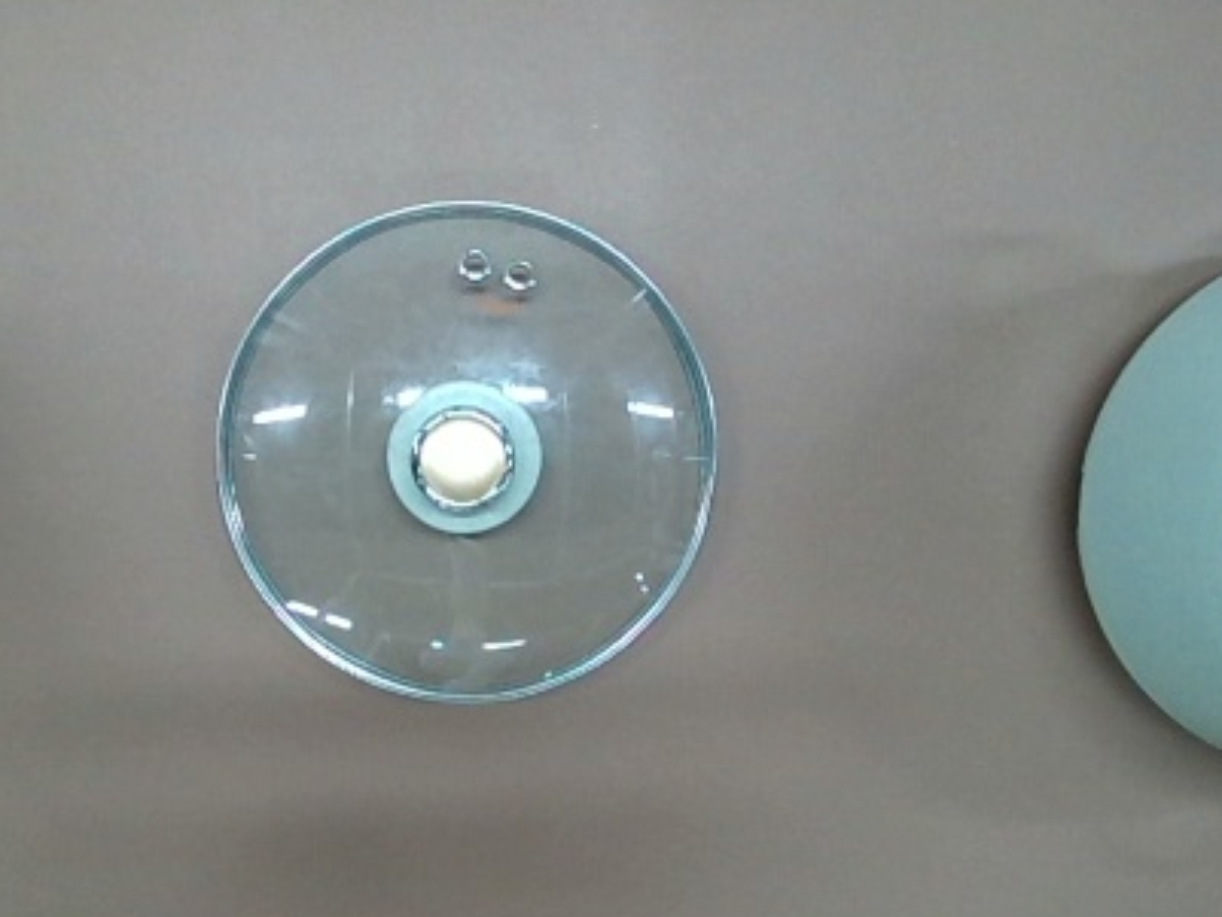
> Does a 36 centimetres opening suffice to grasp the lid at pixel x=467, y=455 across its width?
Yes
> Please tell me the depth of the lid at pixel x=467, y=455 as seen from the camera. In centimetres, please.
Looks like 52.6 centimetres.
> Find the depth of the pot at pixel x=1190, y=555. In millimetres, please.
About 468 millimetres from the camera.
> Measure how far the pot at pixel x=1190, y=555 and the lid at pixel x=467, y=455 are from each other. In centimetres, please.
It comes to 29.6 centimetres.
